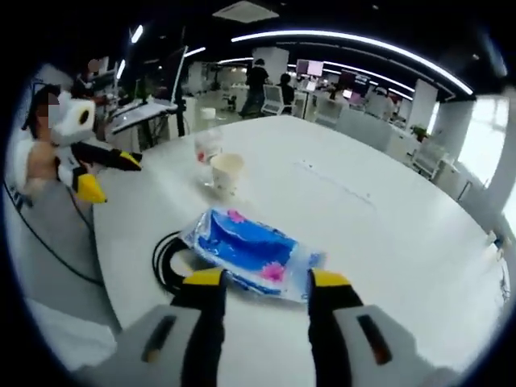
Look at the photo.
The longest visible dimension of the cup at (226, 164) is 8.9 cm.
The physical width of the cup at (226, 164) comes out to 5.2 cm.
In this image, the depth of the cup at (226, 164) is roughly 32.4 cm.
